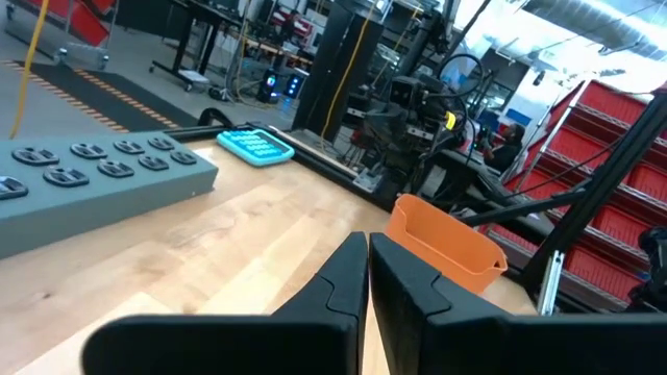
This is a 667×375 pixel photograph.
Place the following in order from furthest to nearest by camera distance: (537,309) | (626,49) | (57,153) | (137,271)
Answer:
(626,49)
(537,309)
(57,153)
(137,271)

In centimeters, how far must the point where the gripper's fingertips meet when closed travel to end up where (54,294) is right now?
27.2

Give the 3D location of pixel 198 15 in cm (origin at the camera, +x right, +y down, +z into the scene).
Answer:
(-182.7, -233.4, 444.2)

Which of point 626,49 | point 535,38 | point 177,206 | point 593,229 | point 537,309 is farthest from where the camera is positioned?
point 535,38

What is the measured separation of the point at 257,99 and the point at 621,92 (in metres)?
4.373

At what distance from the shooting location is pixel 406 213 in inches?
26.04

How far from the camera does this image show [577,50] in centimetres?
441.2

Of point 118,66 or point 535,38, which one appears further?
point 535,38

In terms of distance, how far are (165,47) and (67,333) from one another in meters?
6.176

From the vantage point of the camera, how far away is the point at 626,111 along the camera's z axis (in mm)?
1991

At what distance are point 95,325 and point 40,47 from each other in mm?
4361

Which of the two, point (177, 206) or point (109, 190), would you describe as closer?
point (109, 190)

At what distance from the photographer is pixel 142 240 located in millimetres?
345

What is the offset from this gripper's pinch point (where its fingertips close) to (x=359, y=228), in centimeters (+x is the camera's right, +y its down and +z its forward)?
(3.1, 4.9, 50.4)

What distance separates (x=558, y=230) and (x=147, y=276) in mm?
750

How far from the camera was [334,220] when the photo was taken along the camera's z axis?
0.595m

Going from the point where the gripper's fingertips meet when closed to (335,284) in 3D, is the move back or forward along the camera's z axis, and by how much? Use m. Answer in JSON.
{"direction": "back", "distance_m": 0.039}

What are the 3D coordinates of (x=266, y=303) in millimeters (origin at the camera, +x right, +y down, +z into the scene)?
(-71, 115, 343)

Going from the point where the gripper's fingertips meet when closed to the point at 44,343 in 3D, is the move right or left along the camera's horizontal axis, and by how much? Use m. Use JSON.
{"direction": "left", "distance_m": 0.203}

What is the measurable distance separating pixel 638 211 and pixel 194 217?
9.061 ft

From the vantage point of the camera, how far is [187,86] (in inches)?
175.71

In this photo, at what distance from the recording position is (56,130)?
2191 millimetres

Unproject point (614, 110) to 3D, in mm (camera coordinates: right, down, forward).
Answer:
(1682, -485, 2020)

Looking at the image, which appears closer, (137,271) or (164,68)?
(137,271)

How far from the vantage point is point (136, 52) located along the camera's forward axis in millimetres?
4966

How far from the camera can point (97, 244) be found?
0.313 meters

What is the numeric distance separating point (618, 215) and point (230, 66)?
471.2 centimetres
